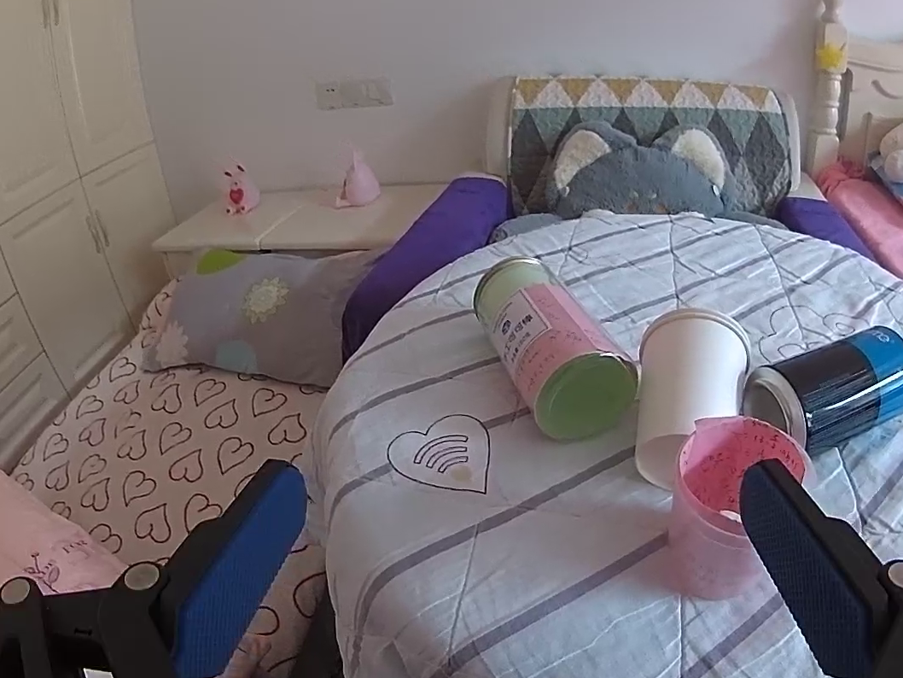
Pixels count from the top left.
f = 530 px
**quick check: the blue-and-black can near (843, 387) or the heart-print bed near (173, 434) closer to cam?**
The blue-and-black can, I think.

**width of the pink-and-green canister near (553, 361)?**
Probably around 6.2 cm.

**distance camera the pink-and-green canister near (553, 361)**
The depth is 29.2 cm.

